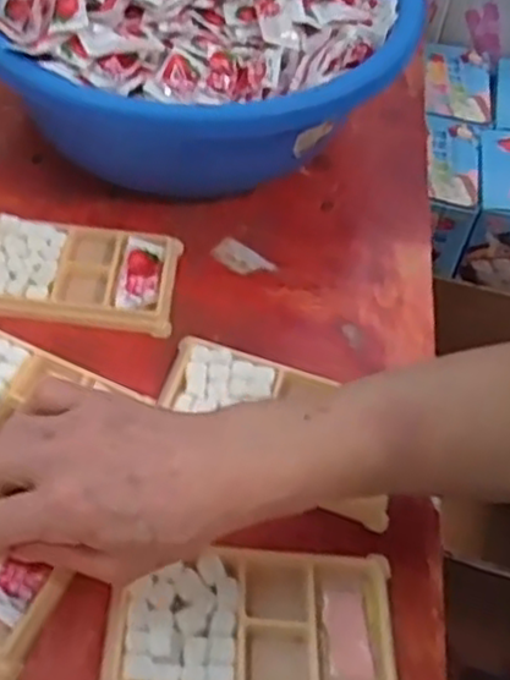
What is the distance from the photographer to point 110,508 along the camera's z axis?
36.1cm

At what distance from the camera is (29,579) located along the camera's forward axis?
1.326ft

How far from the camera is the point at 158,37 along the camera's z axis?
0.526m

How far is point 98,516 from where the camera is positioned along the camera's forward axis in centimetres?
36.0

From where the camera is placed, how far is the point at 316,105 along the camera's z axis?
497mm

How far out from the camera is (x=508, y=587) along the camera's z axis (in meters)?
0.740

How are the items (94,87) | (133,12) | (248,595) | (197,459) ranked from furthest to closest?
(133,12)
(94,87)
(248,595)
(197,459)

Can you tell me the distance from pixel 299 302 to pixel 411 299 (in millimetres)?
74

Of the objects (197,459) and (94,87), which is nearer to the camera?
(197,459)

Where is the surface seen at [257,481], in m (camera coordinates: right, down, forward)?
(0.000, 0.061, 0.375)

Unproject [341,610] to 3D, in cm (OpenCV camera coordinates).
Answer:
(4.1, 13.0, 43.0)

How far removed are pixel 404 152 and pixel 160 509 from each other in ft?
1.330

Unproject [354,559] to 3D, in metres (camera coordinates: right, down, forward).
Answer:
(0.048, 0.109, 0.443)

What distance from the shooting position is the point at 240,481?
0.373m

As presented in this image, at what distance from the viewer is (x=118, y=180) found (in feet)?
1.862

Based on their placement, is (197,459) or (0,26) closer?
(197,459)

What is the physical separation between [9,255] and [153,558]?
244 millimetres

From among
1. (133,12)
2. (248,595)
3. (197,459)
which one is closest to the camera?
(197,459)

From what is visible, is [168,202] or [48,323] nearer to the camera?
[48,323]

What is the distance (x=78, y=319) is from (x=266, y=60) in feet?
0.680

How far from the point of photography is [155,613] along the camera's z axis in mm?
408

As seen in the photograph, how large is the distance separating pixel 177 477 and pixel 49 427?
6.7 cm

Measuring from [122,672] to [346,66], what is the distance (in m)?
0.387
